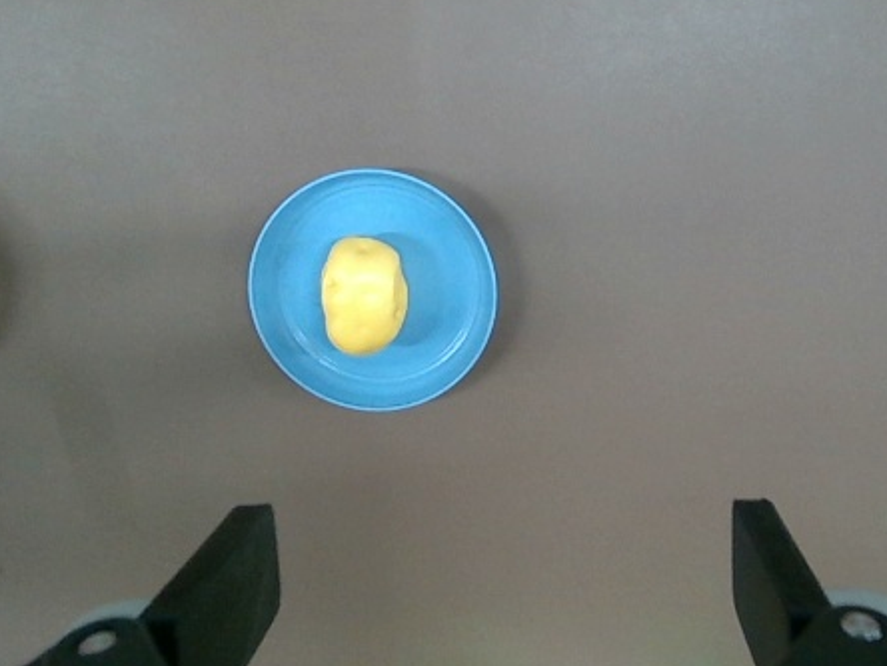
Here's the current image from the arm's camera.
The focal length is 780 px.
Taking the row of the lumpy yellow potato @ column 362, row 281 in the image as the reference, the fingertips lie below it.
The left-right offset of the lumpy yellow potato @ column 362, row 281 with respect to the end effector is 13 centimetres left.
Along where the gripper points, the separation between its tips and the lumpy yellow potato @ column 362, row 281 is 42 centimetres.
